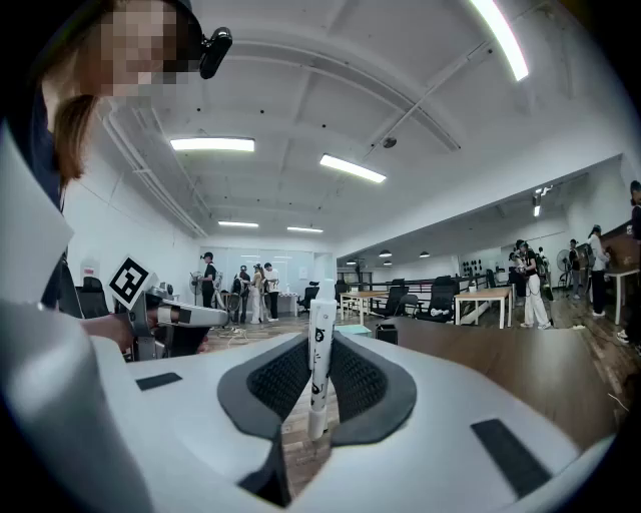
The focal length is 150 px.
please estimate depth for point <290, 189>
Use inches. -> ~159.1 inches.
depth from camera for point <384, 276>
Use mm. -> ~5814 millimetres.
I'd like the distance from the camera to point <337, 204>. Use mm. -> ~4913 millimetres.
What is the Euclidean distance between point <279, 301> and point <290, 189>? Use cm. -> ~368.8 centimetres.
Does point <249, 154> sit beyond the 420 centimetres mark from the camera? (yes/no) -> No.
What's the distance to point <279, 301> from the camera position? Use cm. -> ~516.0 centimetres.
